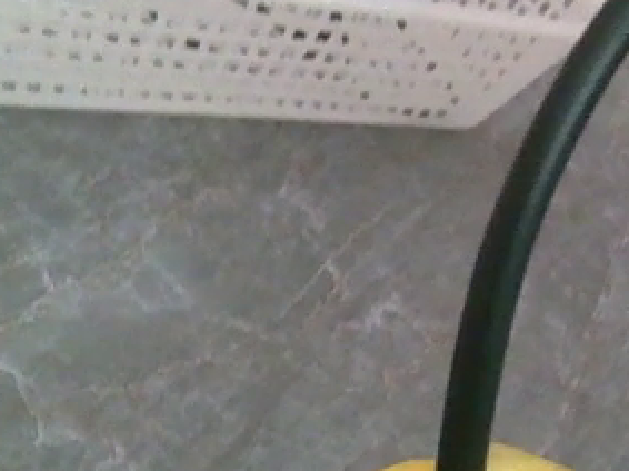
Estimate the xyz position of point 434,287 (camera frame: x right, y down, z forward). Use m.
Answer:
(0.056, 0.024, 0.404)

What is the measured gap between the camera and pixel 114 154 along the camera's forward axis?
1.291 feet

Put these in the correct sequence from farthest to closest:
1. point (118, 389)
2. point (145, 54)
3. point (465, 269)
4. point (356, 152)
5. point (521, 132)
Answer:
point (521, 132) → point (356, 152) → point (465, 269) → point (145, 54) → point (118, 389)

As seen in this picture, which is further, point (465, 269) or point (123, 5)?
point (465, 269)

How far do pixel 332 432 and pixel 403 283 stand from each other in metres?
0.087

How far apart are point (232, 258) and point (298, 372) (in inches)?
2.30

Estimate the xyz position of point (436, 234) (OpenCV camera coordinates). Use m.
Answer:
(0.061, -0.001, 0.428)

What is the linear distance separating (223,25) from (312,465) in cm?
17.0

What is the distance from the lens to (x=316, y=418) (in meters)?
0.340

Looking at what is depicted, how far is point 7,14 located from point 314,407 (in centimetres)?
18.0

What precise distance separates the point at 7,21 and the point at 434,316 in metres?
0.208

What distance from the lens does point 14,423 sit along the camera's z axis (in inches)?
11.99

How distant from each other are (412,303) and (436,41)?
11.8 cm

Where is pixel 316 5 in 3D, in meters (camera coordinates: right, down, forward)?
(0.001, -0.088, 0.333)

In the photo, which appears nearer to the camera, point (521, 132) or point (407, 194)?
point (407, 194)

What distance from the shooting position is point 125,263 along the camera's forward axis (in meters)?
0.358

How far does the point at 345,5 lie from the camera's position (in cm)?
33.7

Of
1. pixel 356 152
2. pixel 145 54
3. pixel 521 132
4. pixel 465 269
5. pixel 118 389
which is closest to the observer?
pixel 118 389

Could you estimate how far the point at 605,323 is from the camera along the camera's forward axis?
42.7 centimetres

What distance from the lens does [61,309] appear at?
1.104ft

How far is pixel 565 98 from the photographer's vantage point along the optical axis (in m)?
0.061

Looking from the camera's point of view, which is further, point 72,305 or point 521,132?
point 521,132

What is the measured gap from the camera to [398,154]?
45.9 centimetres
